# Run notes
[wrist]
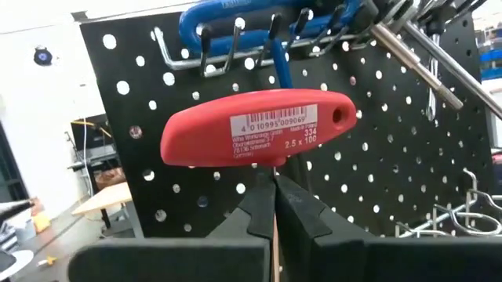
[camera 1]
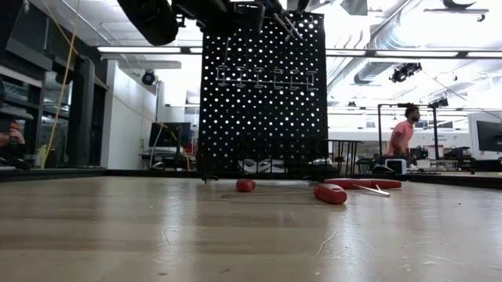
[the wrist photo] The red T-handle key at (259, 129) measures 1.1 in across.
